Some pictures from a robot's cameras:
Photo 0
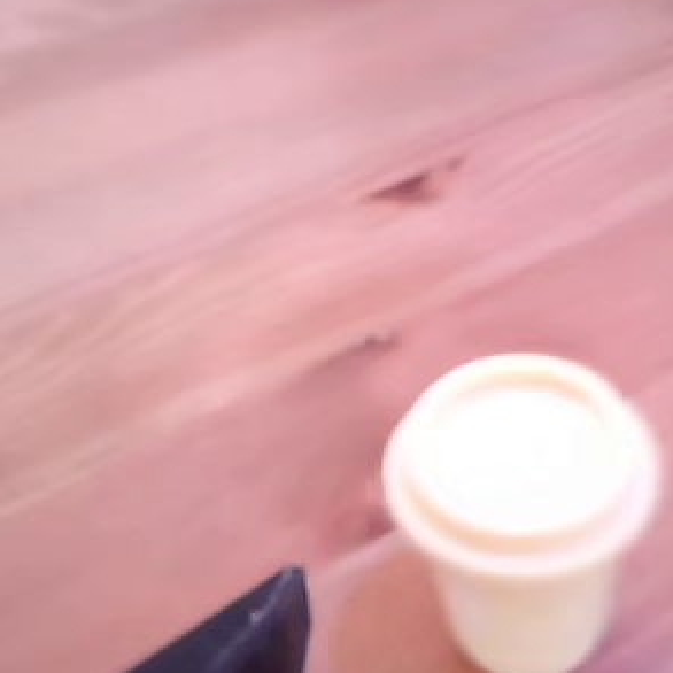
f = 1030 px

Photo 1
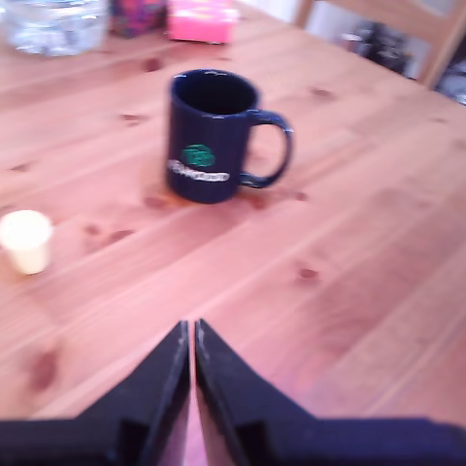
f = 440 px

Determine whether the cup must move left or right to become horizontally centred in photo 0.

left

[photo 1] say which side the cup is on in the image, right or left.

left

